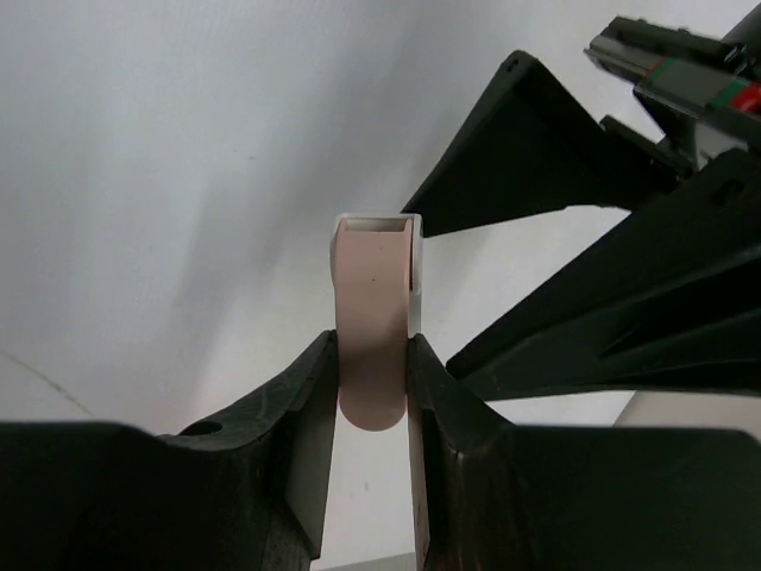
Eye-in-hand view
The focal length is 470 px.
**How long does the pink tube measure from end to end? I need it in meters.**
Looks like 0.065 meters.

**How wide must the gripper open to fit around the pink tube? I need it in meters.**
Close to 0.020 meters.

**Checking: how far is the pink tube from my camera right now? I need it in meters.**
Estimated at 0.130 meters.

